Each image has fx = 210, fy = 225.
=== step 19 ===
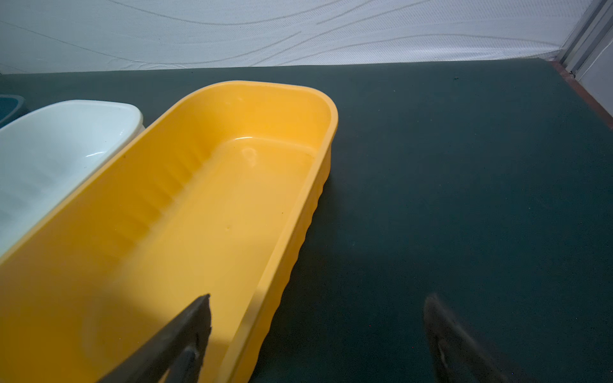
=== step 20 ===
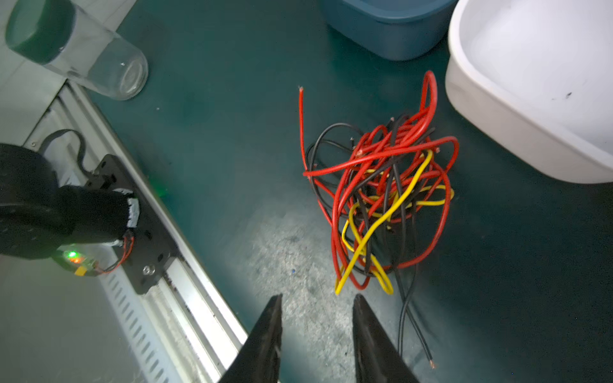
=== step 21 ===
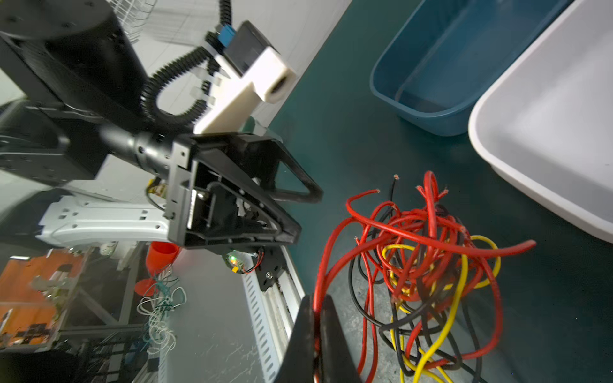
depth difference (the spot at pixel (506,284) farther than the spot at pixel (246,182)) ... 53 millimeters
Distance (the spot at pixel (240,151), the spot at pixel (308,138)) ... 309 millimeters
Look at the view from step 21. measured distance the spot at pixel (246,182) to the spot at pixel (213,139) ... 61 millimeters
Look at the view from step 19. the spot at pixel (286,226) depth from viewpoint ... 120 millimeters
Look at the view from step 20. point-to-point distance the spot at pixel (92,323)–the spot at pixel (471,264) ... 447 millimeters
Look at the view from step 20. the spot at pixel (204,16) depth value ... 323 millimeters
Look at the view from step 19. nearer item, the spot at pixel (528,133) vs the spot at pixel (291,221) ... The spot at pixel (291,221)
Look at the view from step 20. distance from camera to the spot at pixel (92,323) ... 282 millimeters
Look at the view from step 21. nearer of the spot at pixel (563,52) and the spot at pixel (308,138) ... The spot at pixel (563,52)
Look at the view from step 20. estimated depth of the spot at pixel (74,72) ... 277 millimeters
